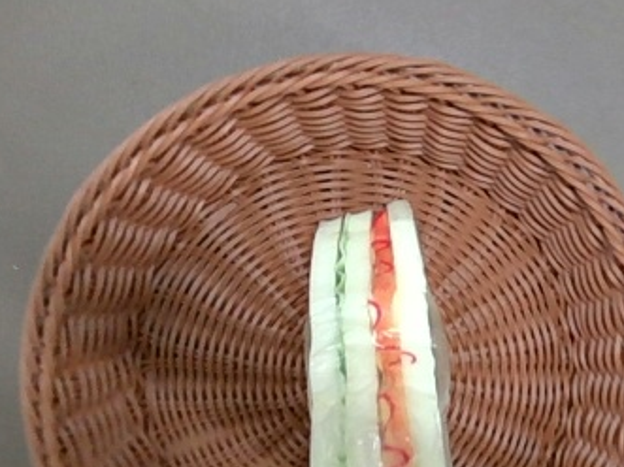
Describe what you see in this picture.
A round, brown wicker basket sits on a plain grey surface, with part of it cut off by the edge of the picture. Inside it is what looks like a wrapped sandwich with pale bread and green and red-orange layers of filling.
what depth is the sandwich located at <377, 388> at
27.1 cm
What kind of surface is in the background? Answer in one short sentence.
It is a plain, smooth grey surface.
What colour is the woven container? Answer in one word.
Brown
